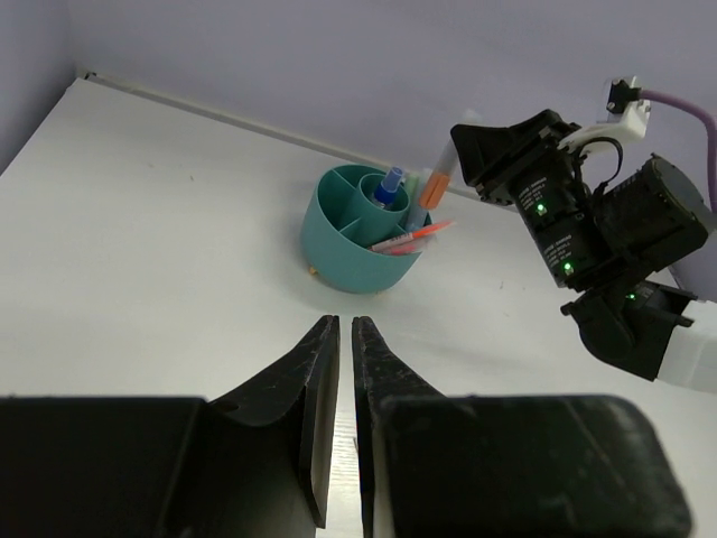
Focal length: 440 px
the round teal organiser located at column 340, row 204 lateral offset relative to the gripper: 20 mm to the left.
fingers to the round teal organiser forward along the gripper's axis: 325 mm.
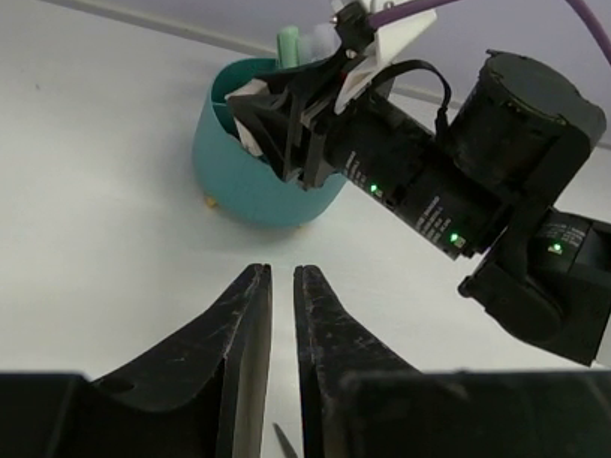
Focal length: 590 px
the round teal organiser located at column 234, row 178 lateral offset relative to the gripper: 51 mm to the left.
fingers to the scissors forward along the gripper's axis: 53 mm.
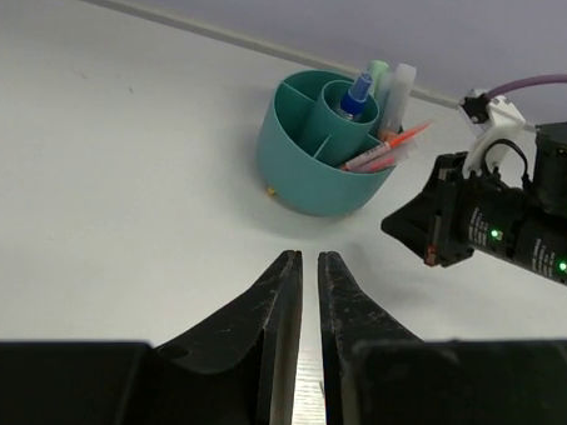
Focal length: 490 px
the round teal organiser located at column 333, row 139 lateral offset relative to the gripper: 13 mm to the right.
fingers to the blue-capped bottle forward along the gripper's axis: 301 mm.
